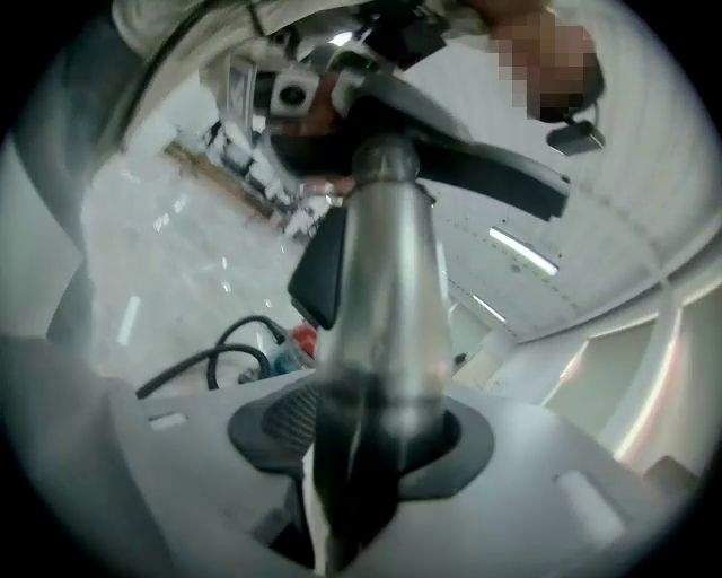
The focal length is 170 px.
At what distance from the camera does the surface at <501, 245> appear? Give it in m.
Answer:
2.94 m
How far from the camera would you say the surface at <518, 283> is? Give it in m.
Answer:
3.34 m
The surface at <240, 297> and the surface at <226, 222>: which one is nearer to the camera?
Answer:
The surface at <240, 297>
